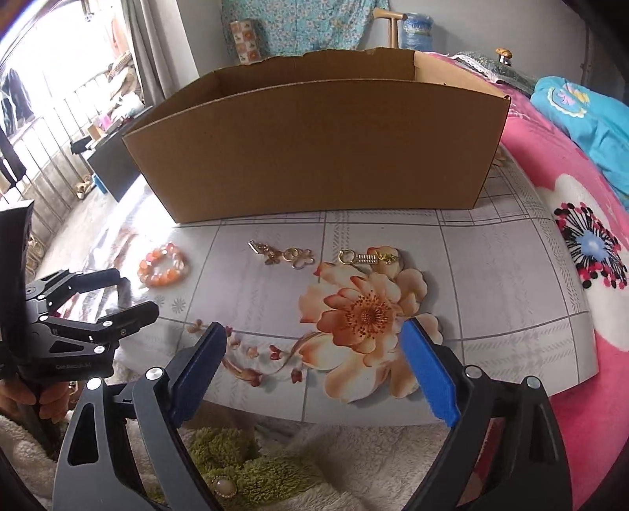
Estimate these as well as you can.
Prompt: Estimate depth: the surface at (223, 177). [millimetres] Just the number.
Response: 175

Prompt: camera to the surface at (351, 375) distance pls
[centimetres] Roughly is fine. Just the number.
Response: 13

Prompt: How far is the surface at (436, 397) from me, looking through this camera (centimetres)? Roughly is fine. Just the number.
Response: 7

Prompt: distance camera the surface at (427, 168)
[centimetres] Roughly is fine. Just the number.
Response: 16

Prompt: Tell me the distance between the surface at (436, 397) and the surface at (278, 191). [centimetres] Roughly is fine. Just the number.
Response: 17

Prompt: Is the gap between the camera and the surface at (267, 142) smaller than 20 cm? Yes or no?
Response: yes

